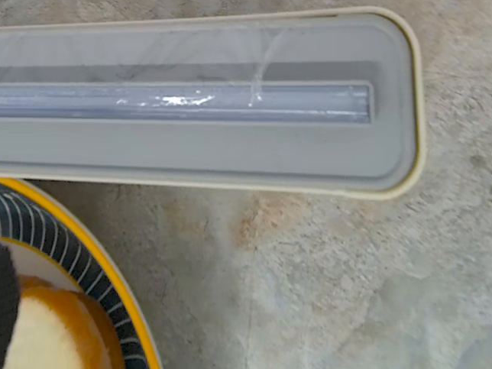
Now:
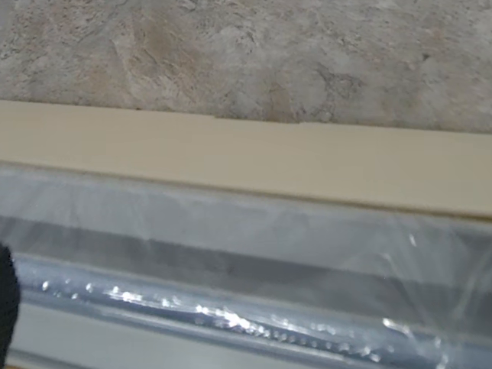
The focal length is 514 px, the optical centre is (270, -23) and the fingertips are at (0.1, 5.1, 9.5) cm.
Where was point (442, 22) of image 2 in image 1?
out of view
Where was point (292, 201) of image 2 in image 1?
[169, 25]
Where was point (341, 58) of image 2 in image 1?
out of view
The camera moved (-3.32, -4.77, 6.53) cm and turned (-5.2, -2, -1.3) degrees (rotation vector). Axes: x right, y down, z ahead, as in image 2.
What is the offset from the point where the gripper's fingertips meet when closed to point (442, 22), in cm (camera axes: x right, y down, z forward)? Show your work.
Same point in image 1: out of view, so can't triangulate
Depth by eye: about 16.2 cm
Right of the camera = (x - centre x) * depth / focal length = (442 - 270) * 16.2 / 514 = 5.4 cm
Down from the camera = (y - centre y) * depth / focal length = (22 - (-23)) * 16.2 / 514 = 1.4 cm
From the fingertips = (right, down, depth) - fingertips = (5.4, 1.4, 16.2) - (0.1, 5.1, 9.5) = (5.3, -3.7, 6.7) cm
Between the fingers? no
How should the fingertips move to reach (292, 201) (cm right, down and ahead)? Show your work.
Same point in image 1: (169, 25)
Lens distortion: small
Without the rotation = (169, 25) rotated by (5.2, 2, 1.3) degrees = (187, -24)
Disparity in y = -24 - 201 = -225 px
Pixels from centre = -24 - (-23) = -1 px
Depth = (focal length * move down - pixels from centre * move ahead) / disparity = (514 * (-4.77) - (-1) * 6.53) / (-225) = (-2451.78 - (-6.53)) / (-225) = -2445.25 / (-225) = 10.9 cm
Right of the camera: about 0.5 cm
Down from the camera: about 4.4 cm
From the fingertips = (right, down, depth) - fingertips = (0.5, 4.4, 10.9) - (0.1, 5.1, 9.5) = (0.4, -0.7, 1.4) cm
Between the fingers? maybe
